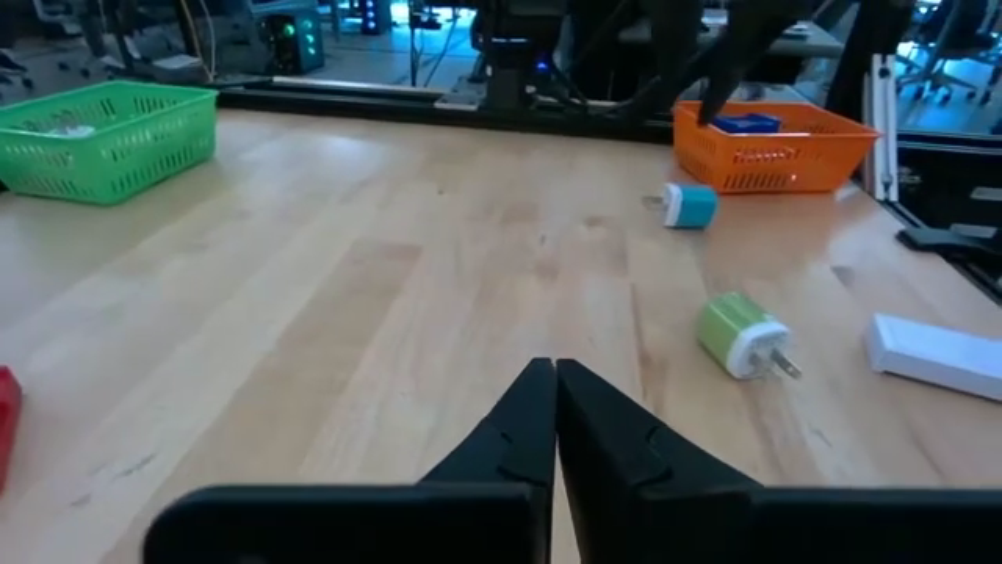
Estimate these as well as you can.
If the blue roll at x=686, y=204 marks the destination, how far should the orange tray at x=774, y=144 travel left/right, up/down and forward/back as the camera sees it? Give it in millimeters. left: 89 millimetres, down: 56 millimetres, back: 44 millimetres
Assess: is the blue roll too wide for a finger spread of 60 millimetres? no
